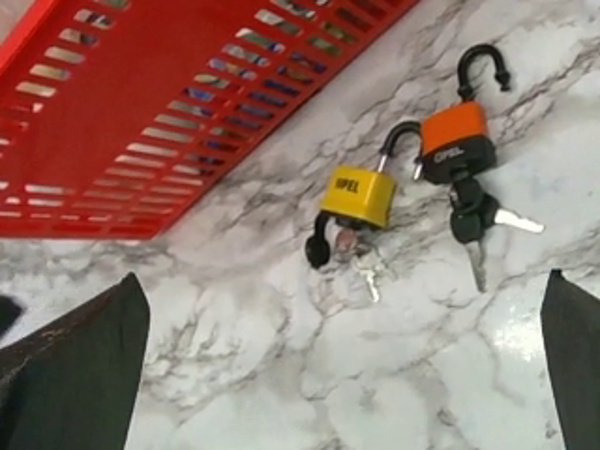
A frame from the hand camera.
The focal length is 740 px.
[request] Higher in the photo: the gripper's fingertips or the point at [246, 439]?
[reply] The gripper's fingertips.
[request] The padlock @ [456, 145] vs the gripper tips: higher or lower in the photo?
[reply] Higher.
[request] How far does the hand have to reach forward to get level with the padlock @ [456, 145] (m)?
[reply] Approx. 0.243 m.
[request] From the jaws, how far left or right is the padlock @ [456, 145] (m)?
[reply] Right: 0.060 m.
